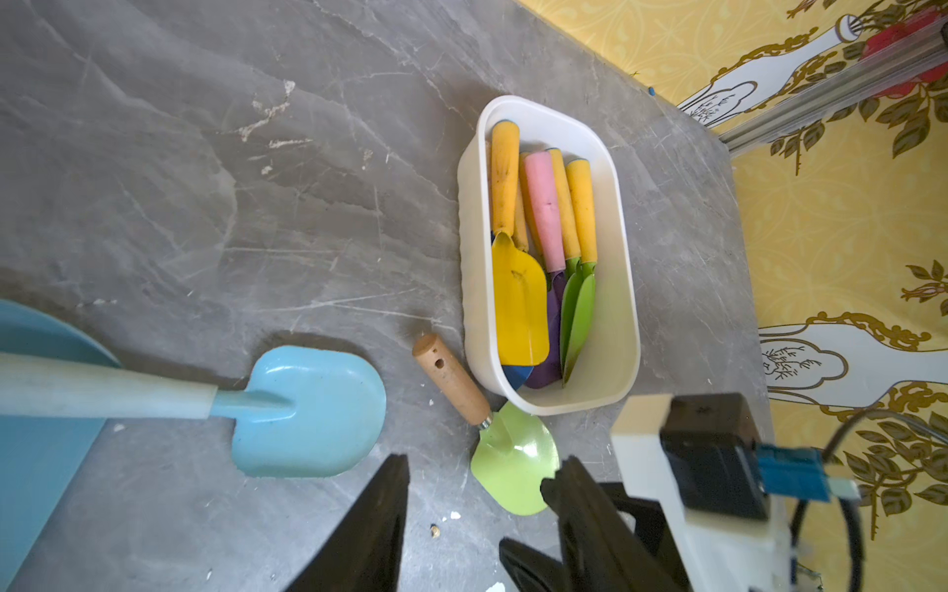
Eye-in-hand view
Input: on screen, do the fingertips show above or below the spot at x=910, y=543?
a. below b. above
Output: b
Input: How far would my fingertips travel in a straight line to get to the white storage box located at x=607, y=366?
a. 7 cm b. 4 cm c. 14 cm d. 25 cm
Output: d
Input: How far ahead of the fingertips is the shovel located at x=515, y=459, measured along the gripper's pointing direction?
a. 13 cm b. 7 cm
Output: a
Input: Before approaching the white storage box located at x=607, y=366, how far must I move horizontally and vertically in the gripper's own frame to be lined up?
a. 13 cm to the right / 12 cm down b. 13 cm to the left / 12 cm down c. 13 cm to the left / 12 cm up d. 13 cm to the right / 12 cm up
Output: a
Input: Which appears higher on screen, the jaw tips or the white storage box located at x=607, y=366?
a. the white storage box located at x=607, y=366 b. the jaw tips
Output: a
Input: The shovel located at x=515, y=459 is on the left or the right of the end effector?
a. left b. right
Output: b
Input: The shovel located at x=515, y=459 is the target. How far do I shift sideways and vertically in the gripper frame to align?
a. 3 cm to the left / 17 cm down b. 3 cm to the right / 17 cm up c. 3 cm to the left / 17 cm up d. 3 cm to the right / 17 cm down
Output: d
